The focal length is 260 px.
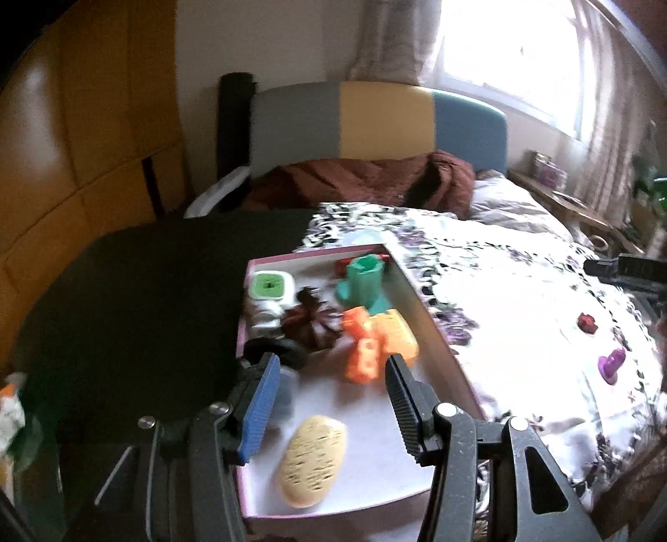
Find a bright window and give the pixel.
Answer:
(513,54)

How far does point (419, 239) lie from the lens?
1.388ft

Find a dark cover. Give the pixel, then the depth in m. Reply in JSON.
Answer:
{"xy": [146, 292], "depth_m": 0.331}

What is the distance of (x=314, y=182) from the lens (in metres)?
0.725

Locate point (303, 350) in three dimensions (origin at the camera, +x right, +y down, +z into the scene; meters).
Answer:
(-0.022, 0.047, 0.205)

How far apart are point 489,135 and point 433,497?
3.975 feet

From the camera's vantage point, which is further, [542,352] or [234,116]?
[234,116]

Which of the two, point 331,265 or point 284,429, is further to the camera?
point 331,265

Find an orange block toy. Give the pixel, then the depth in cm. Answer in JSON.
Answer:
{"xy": [365, 355], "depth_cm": 22.1}

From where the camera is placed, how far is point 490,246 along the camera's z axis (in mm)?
422

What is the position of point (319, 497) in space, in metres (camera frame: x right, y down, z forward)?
(-0.008, 0.138, 0.132)

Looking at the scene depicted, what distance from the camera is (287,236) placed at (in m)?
0.432

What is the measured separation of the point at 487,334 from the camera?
0.260 m

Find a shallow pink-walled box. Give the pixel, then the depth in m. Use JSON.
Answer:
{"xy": [430, 326], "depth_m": 0.247}

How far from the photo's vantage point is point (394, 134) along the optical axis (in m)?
0.827

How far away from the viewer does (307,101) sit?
2.625 feet

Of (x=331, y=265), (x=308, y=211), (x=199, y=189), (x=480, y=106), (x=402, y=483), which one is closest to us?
(x=402, y=483)

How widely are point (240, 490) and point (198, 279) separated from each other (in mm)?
306

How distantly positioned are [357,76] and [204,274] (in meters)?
1.094

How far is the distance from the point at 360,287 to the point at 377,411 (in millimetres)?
128

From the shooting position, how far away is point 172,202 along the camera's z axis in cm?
107.0
